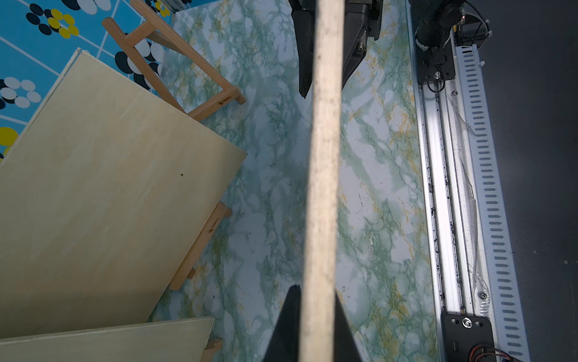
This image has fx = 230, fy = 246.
### From the camera's point of view, is the spot at (226, 97) or the spot at (539, 213) farther away?
the spot at (226, 97)

### How far is the spot at (143, 298) from the spot at (205, 337) in meters?
0.166 m

### Distance of the spot at (205, 337) from camera < 0.2 m?
no

### What's the camera depth reading for the spot at (568, 179) in meters?
0.360 m

### Farther one, the spot at (434, 26) or the spot at (143, 298)?
the spot at (143, 298)

